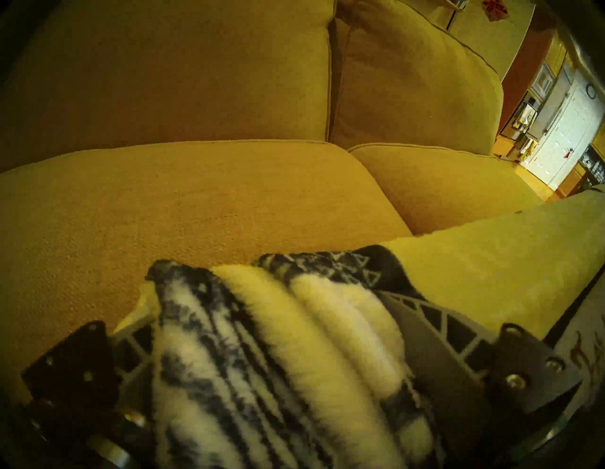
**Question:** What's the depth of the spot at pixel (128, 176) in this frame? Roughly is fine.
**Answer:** Around 0.18 metres.

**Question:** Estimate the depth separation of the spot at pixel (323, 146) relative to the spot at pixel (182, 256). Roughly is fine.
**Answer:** Around 0.18 metres.

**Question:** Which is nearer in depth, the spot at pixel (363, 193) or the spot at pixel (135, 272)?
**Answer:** The spot at pixel (135, 272).

